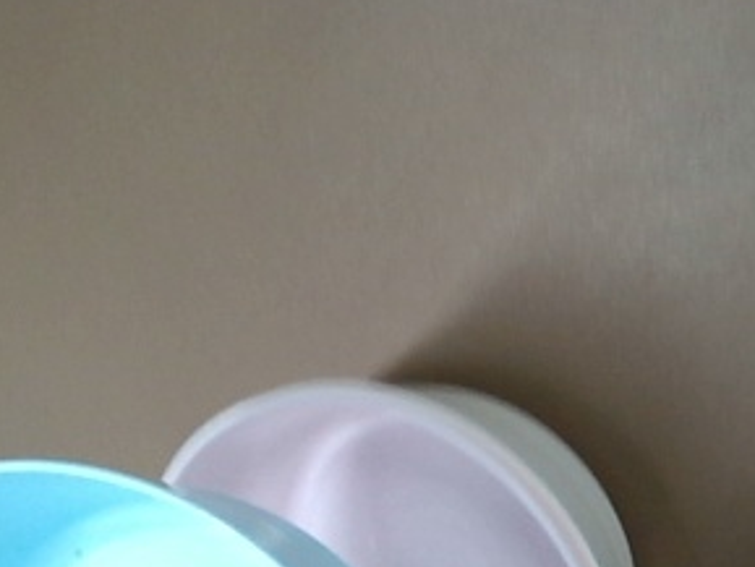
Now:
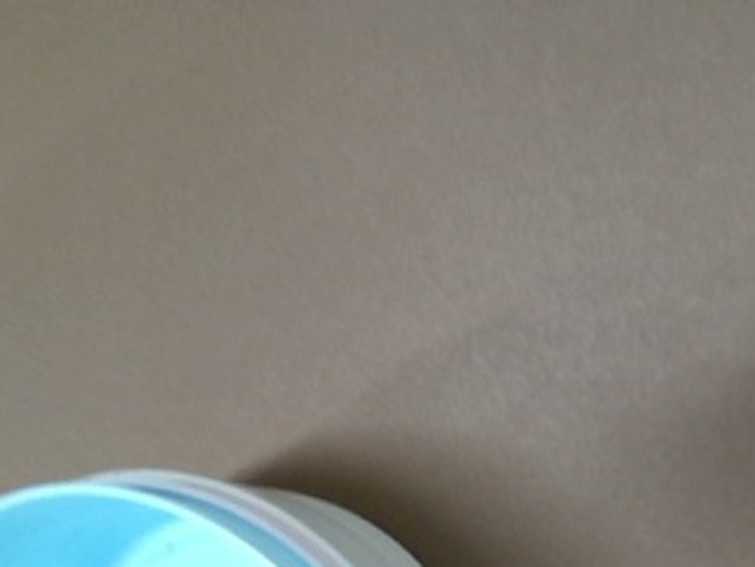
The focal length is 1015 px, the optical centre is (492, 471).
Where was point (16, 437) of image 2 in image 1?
[212, 395]
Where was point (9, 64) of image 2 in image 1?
[129, 67]
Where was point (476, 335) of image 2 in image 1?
[593, 204]
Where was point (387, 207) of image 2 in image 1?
[488, 107]
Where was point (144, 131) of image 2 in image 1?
[259, 96]
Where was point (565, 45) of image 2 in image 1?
out of view
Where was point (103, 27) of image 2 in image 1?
[201, 11]
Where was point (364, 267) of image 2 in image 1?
[479, 168]
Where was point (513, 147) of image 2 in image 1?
[590, 21]
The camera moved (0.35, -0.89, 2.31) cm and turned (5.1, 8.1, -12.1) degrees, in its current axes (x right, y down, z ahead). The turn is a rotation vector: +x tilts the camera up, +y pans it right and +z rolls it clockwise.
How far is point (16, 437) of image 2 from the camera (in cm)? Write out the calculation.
In image 1: (212, 395)
Lens distortion: small
Without the rotation = (212, 395) rotated by (-5.1, -8.1, 12.1) degrees = (67, 408)
Shift in x = 67 - 16 = 51 px
Pixels from centre = 67 - 492 = -425 px
Depth = (focal length · move right - pixels from centre · move ahead) / shift = (1015 · 0.35 - (-425) · 2.31) / 51 = (355.25 - (-981.75)) / 51 = 1337 / 51 = 26.2 cm
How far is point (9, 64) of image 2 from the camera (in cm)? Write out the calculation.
In image 1: (129, 67)
Lens distortion: small
Without the rotation = (129, 67) rotated by (-5.1, -8.1, 12.1) degrees = (63, 66)
Shift in x = 63 - 9 = 54 px
Pixels from centre = 63 - 492 = -429 px
Depth = (focal length · move right - pixels from centre · move ahead) / shift = (1015 · 0.35 - (-429) · 2.31) / 54 = (355.25 - (-990.99)) / 54 = 1346.24 / 54 = 24.9 cm
